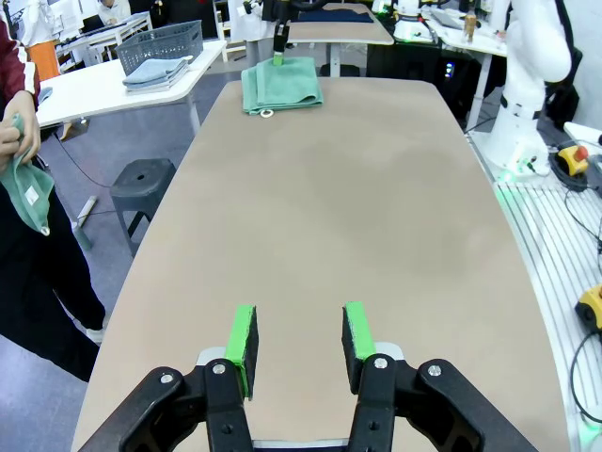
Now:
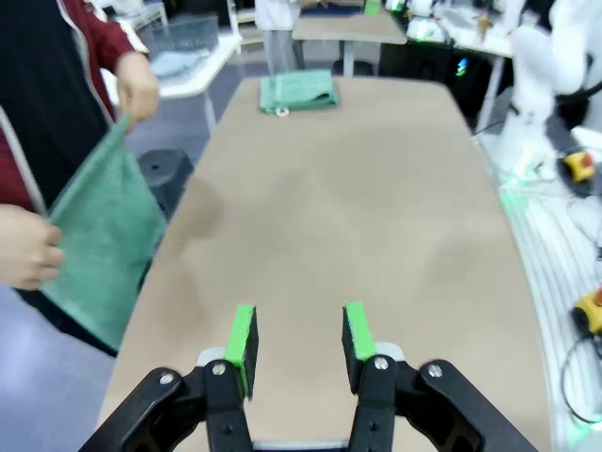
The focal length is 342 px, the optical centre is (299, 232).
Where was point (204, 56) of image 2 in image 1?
[187, 60]
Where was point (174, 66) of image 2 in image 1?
[157, 71]
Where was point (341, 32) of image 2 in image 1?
[328, 35]
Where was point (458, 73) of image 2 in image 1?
[446, 75]
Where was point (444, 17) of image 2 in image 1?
[432, 17]
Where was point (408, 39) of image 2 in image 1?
[396, 39]
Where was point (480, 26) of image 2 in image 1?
[467, 25]
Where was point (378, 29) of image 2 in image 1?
[365, 31]
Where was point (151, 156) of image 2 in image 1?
[137, 166]
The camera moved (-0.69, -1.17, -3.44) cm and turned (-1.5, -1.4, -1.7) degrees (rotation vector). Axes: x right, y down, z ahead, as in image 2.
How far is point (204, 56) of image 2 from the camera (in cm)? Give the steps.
Match in image 1: (187, 60)
Lens distortion: too large to triangulate
Estimated depth ≈ 103.8 cm
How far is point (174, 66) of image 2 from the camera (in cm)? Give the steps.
Match in image 1: (157, 71)
Lens distortion: too large to triangulate
Estimated depth ≈ 95.8 cm
